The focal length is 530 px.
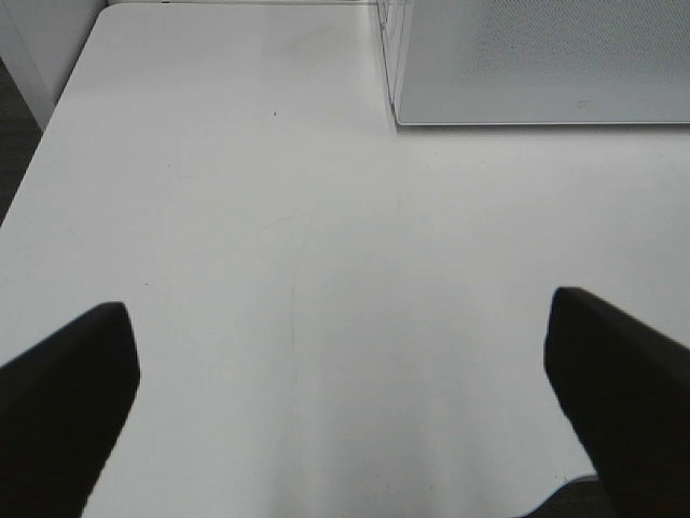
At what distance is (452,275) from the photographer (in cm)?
44.6

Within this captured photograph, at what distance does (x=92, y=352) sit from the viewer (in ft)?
0.338

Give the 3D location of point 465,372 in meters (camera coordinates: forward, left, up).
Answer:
(0.392, -0.090, -0.101)

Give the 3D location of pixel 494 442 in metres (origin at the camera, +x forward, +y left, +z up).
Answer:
(0.361, -0.102, -0.140)

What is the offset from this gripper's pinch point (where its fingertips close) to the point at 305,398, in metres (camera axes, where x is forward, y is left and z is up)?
(0.257, 0.026, -0.084)

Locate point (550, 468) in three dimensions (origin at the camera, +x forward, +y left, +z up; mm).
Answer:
(351, -136, -153)

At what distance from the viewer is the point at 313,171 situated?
0.521 metres

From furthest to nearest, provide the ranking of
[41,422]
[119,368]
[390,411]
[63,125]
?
[63,125], [390,411], [119,368], [41,422]

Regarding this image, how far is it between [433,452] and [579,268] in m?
0.205

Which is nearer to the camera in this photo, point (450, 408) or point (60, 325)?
point (450, 408)

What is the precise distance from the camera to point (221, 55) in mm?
640

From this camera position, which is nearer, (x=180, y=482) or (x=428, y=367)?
(x=180, y=482)

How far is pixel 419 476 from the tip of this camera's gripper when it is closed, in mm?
263

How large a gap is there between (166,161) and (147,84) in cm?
13.1

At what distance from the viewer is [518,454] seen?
35.7cm

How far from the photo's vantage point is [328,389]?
0.382 meters

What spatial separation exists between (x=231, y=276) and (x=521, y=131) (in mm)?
336

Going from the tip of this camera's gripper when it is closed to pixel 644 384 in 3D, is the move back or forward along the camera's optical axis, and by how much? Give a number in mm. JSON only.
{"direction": "back", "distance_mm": 32}

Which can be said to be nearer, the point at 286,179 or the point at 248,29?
the point at 286,179

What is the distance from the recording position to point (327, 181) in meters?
0.512

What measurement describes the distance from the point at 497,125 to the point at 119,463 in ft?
1.508

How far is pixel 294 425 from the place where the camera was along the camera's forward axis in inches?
14.42

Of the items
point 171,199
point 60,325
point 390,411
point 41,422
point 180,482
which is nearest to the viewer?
point 41,422

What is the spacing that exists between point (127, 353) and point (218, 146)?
1.460 feet

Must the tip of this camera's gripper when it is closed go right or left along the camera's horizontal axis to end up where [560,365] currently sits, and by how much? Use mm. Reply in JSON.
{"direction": "right", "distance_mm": 48}

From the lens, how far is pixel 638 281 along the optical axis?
444 mm

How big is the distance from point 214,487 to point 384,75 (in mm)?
463
